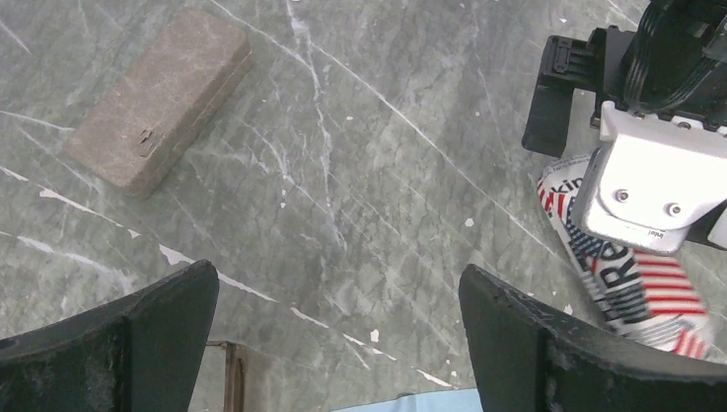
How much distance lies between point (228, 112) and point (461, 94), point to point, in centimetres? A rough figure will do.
20 cm.
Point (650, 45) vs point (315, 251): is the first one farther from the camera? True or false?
False.
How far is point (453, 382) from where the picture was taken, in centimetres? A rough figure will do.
29 cm.
